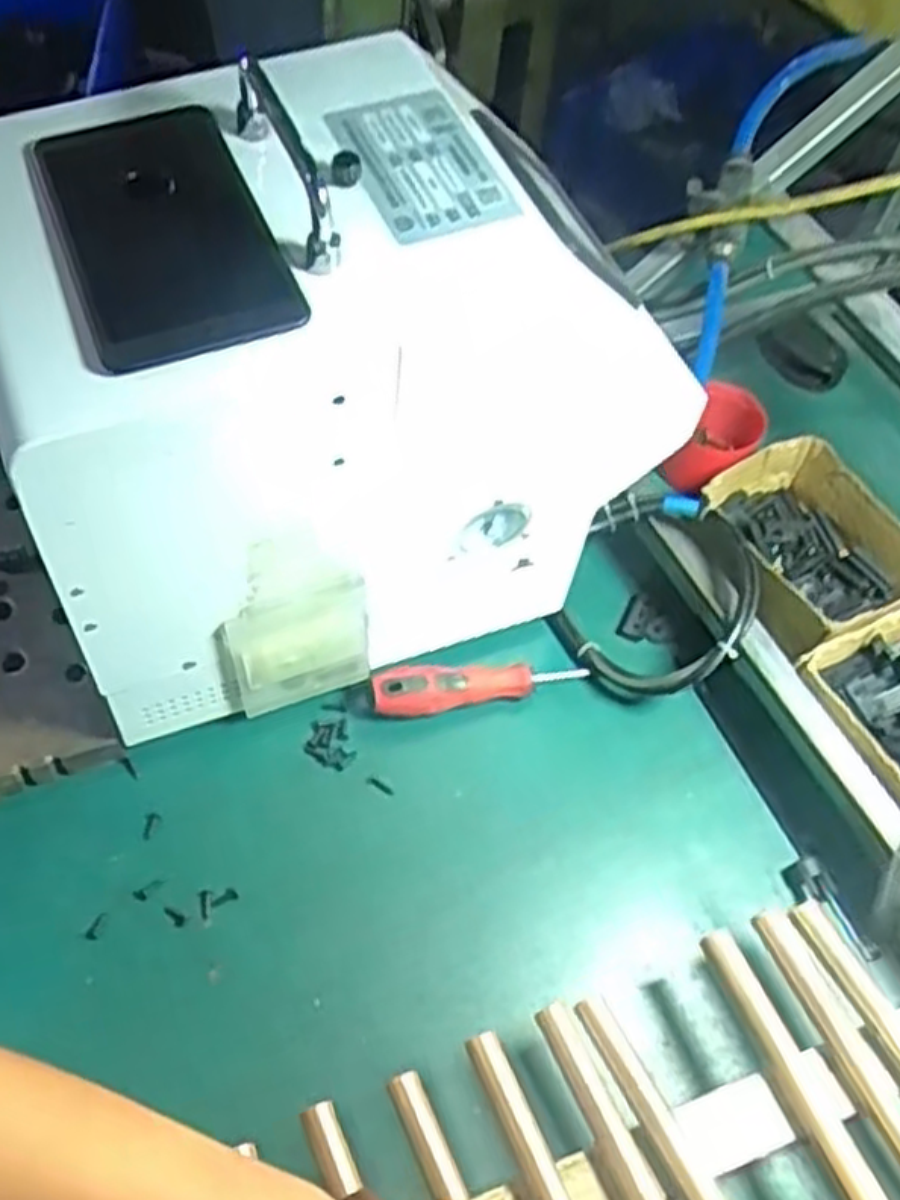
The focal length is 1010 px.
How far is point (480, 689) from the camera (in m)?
0.626
